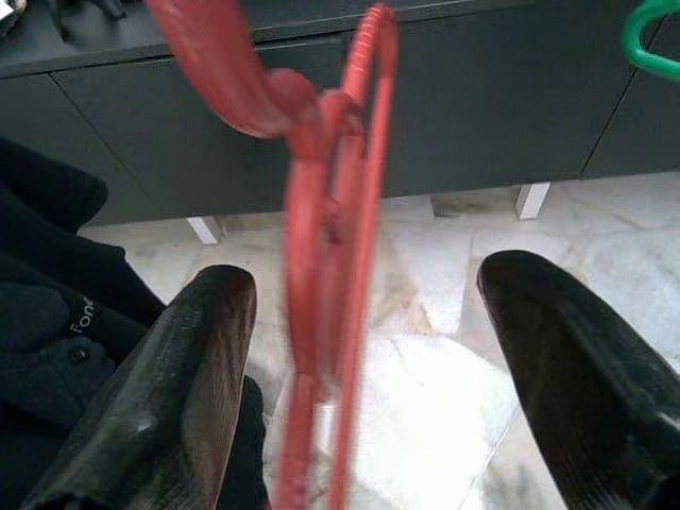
1. Given 20 cm, is the spot at x=516, y=363 nearer the camera than that? Answer yes or no.
yes
2. What's the depth to the spot at x=471, y=256 in centimeters? Tell me briefly.
It's 92.4 cm away.
3. Could you tell me how far apart the spot at x=210, y=44 and the spot at x=207, y=57 really are in centimeters? Tell me briefly.
~0.2 cm
4. depth of the spot at x=608, y=308
[centimeters] Tell me briefly.
Looks like 7.0 cm.
5. Compare the spot at x=207, y=57 with the spot at x=494, y=240: which one is closer to the camera? Tell me briefly.
The spot at x=207, y=57 is nearer the lens.
6. Taking the spot at x=210, y=44 as the closer one, how much farther is the spot at x=121, y=164 in centimeters? Tell me briefly.
Looks like 61.3 cm.
7. In the actual world, the spot at x=516, y=363 is how far from the spot at x=471, y=256 in centimeters? Tell me briefly.
Estimated: 87.4 cm.
